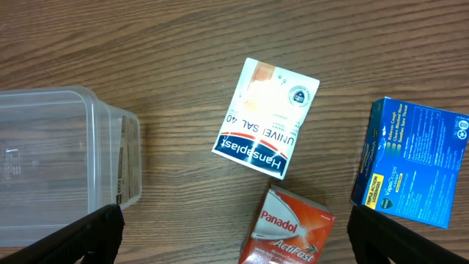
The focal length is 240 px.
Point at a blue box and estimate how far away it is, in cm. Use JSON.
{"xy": [415, 143], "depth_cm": 22.9}
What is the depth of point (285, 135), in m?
0.236
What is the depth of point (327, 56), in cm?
27.5
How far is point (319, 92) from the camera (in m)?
0.274
